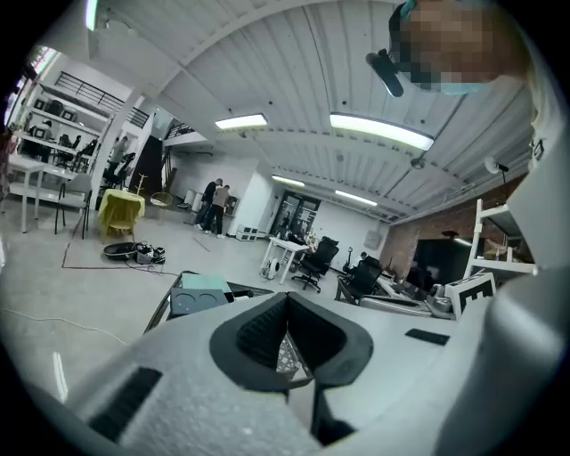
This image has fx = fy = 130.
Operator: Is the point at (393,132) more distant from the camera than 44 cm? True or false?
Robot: true
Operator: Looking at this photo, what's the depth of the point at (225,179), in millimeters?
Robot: 4558 mm
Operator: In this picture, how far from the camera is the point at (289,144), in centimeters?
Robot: 289.1 cm
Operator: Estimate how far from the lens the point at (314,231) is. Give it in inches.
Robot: 201.1 in
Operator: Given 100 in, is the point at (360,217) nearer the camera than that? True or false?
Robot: false
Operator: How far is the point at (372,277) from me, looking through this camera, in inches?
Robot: 92.3 in
